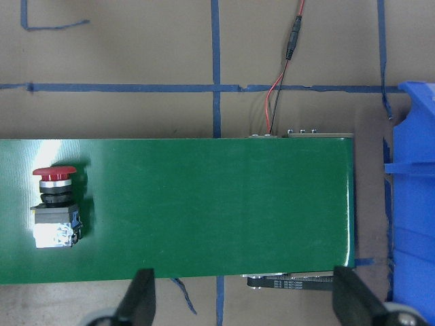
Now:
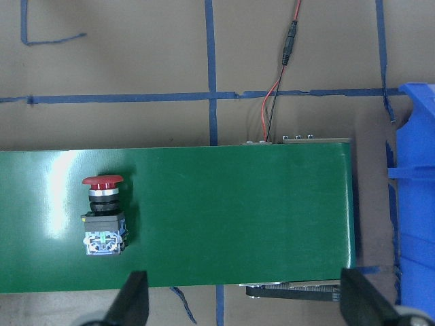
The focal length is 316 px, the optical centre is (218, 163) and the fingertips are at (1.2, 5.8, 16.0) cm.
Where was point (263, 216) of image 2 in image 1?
[264, 208]
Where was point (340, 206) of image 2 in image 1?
[340, 199]
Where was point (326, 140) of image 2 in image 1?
[330, 135]
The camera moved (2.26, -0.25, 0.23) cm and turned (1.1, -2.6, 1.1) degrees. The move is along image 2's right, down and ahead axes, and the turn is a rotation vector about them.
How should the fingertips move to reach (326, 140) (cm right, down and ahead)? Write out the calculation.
Match in image 1: (330, 135)
Lens distortion: small
Without the rotation = (330, 135) rotated by (-1.1, 2.6, -1.1) degrees = (346, 138)
Shift in x = 346 − 326 = 20 px
Pixels from centre = 346 − 218 = 128 px
Depth = (focal length × move right − pixels from centre × move ahead) ÷ shift = (316 × 2.26 − 128 × 0.23) ÷ 20 = (714.16 − 29.44) ÷ 20 = 684.72 ÷ 20 = 34.2 cm
Right of the camera = (x − centre x) × depth ÷ focal length = (326 − 218) × 34.2 ÷ 316 = 11.7 cm
Down from the camera = (y − centre y) × depth ÷ focal length = (140 − 163) × 34.2 ÷ 316 = -2.5 cm
Offset = (right, down, depth) − fingertips = (11.7, -2.5, 34.2) − (1.2, 5.8, 16.0) = (10.5, -8.3, 18.2) cm
Is that point where the fingertips would close? no
